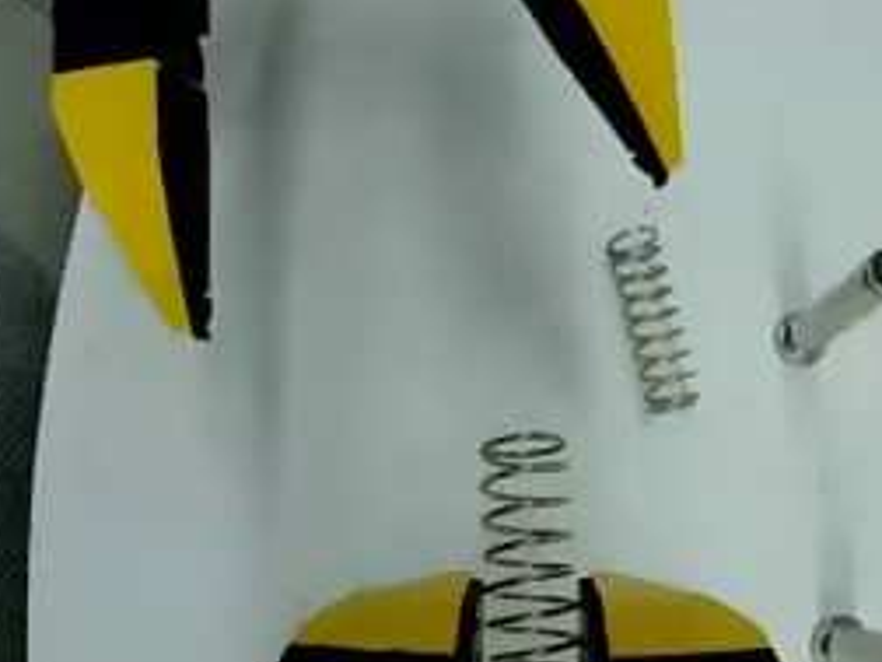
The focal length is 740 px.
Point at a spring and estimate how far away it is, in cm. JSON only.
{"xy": [635, 253], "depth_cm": 21.0}
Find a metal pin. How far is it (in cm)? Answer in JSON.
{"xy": [806, 331], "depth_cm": 19.0}
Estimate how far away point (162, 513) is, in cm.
18.3
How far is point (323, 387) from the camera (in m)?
0.198
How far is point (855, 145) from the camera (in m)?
0.233
